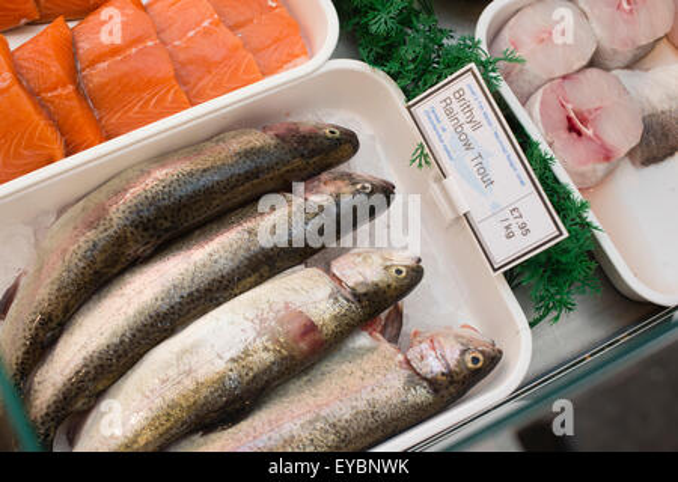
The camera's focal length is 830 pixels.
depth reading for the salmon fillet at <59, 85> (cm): 57.9
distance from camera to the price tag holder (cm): 57.3
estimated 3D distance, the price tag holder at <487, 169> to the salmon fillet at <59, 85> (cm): 30.2
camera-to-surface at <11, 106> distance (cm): 56.0
